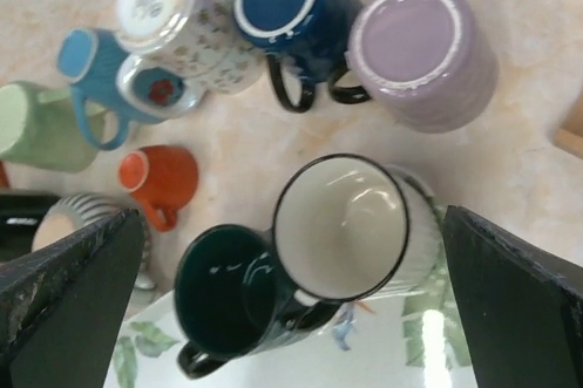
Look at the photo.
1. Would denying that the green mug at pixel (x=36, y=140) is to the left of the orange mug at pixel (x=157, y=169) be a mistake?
yes
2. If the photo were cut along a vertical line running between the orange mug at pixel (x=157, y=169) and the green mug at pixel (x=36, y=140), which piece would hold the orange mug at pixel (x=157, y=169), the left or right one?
right
